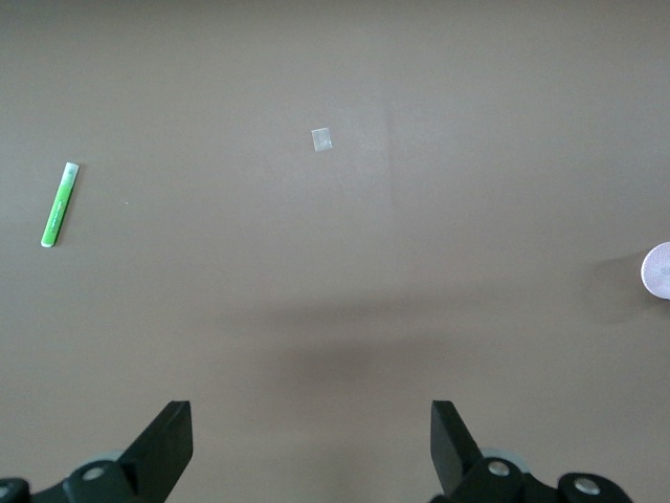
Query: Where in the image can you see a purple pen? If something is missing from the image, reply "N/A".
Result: N/A
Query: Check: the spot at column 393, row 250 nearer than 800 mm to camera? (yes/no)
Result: yes
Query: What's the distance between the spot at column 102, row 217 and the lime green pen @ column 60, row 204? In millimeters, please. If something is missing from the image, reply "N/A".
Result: 62 mm
